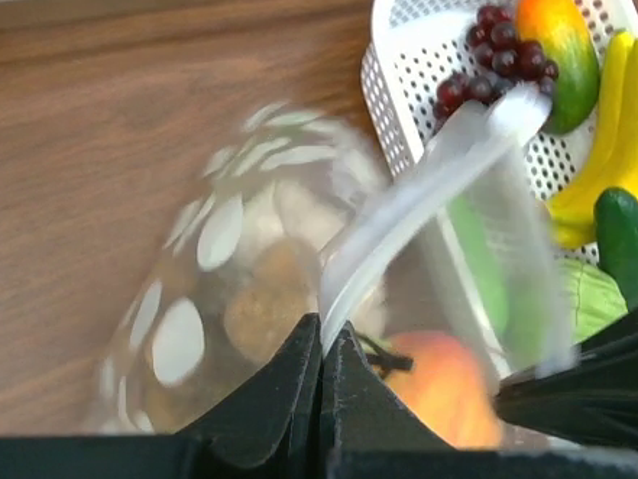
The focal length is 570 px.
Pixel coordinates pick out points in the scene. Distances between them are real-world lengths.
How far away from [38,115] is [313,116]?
0.610 ft

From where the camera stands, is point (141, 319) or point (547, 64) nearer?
point (141, 319)

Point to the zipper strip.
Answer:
(408, 214)

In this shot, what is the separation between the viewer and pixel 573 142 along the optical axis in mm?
496

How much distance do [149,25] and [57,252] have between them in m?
0.169

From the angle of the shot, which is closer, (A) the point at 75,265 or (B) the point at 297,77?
(A) the point at 75,265

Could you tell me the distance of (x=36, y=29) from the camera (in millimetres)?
381

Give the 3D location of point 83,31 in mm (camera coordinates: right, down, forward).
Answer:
(-159, -141, 389)

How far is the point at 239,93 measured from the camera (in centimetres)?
41.6

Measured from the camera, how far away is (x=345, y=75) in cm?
44.4

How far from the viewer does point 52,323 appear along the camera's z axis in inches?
14.23

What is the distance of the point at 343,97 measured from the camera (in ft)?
1.447

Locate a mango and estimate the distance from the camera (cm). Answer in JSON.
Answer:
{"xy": [560, 44], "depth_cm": 43.6}

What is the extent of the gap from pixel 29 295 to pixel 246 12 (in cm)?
24.9

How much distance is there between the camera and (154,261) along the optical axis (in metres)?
0.384

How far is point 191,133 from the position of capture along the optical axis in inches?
15.82

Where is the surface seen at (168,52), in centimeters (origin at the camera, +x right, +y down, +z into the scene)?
(-10.6, -13.2, 40.4)

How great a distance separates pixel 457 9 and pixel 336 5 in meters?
0.104

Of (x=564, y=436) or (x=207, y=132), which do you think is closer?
(x=564, y=436)
